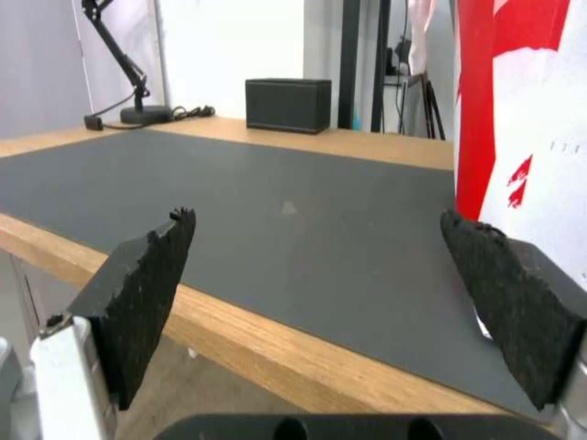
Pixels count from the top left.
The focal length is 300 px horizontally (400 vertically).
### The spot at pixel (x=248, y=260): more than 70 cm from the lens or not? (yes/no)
no

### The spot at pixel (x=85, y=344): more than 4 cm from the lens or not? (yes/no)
yes

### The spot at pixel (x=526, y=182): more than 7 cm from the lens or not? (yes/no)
yes

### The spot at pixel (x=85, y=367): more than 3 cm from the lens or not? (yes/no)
yes

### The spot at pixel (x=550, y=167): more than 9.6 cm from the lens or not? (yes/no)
yes

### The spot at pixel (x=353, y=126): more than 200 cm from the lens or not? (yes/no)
no

